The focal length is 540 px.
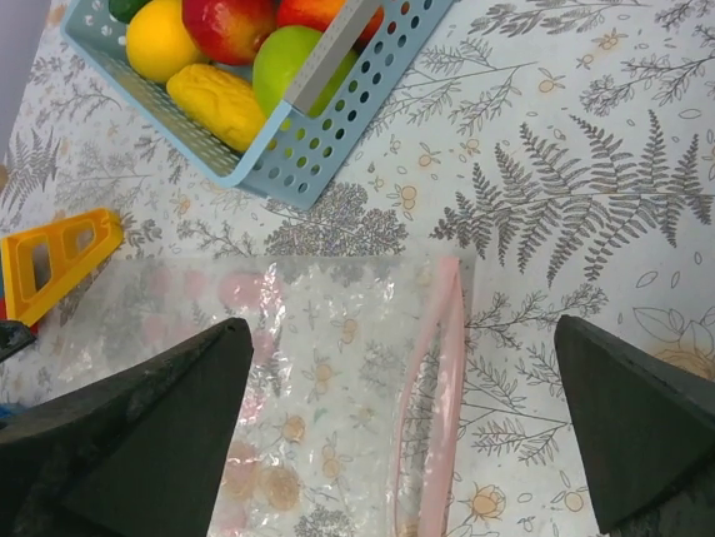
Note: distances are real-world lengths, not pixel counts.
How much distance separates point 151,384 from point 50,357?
51.3cm

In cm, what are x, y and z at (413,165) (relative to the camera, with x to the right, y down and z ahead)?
(3.8, -6.9, 36.0)

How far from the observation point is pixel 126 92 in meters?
0.41

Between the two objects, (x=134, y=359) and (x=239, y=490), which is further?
(x=134, y=359)

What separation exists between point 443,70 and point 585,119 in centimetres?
10.7

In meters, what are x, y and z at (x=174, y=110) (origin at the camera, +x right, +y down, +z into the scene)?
(-0.141, -0.123, 0.432)

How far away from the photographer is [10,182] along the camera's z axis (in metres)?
0.65

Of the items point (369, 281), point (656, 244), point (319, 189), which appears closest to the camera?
point (656, 244)

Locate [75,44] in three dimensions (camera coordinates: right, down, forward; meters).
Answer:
(-0.230, -0.184, 0.461)

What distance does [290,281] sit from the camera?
1.309ft

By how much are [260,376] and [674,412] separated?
1.120 ft

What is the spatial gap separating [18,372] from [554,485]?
20.71 inches

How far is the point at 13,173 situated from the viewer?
2.143 ft

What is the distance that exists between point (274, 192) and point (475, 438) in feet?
0.65

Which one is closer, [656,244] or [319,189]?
[656,244]

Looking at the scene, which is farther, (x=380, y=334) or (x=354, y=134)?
(x=354, y=134)

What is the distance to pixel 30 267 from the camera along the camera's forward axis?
0.55m

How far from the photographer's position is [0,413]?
0.53m

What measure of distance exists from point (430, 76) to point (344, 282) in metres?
0.15

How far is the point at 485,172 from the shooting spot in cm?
33.1

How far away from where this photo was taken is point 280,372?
0.39m

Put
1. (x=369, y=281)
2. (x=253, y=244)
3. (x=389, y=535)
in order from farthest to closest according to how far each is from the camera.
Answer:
(x=253, y=244), (x=369, y=281), (x=389, y=535)

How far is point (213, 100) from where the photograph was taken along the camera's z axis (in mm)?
404
